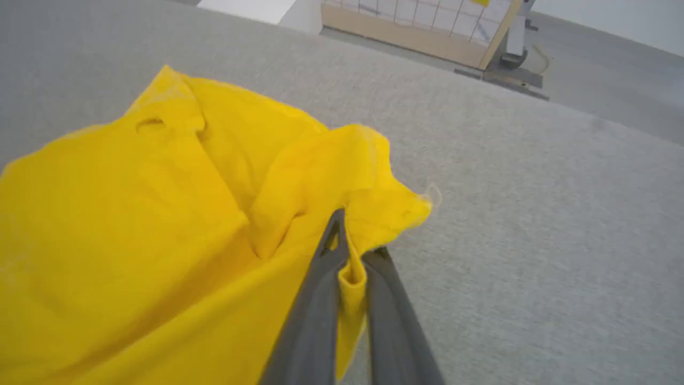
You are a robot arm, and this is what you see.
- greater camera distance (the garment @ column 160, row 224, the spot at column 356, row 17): The spot at column 356, row 17
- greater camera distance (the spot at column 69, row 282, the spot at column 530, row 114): The spot at column 530, row 114
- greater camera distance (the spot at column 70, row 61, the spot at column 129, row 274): The spot at column 70, row 61
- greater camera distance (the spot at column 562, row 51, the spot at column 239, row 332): The spot at column 562, row 51
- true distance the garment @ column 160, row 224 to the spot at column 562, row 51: 1013 millimeters
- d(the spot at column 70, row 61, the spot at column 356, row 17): 659 millimeters
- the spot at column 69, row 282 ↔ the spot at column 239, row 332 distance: 94 millimeters
